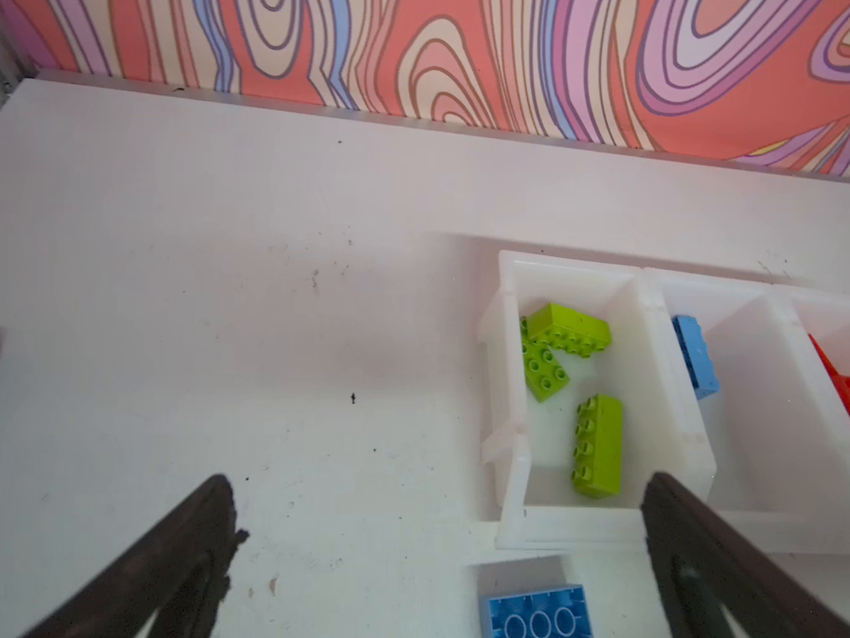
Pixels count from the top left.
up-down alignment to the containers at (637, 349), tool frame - down: 11 cm
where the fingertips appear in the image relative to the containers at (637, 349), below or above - below
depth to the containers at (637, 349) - 32 cm
